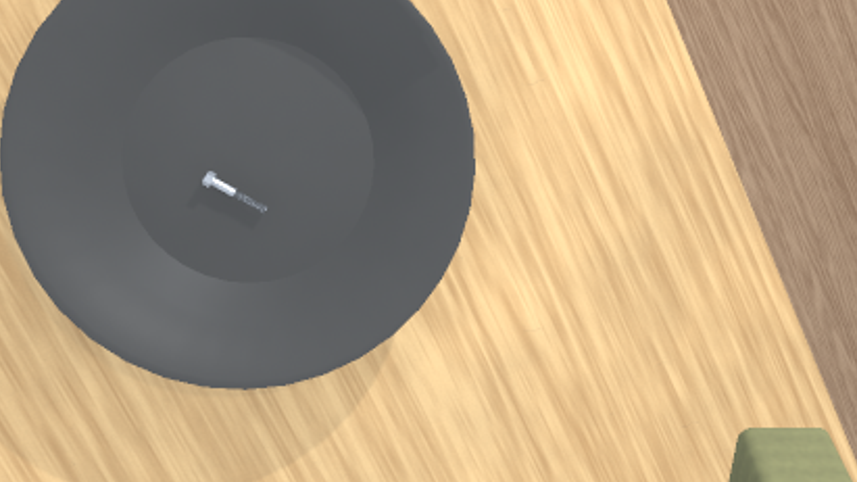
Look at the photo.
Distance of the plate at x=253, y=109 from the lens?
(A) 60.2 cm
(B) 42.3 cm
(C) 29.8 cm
(C)
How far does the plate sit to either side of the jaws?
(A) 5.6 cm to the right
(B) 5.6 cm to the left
(B)
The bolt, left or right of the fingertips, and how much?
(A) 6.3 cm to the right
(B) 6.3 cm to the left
(B)
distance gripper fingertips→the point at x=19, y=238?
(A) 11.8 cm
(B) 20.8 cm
(B)
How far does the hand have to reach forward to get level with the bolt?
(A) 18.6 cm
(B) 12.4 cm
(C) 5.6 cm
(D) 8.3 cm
(A)
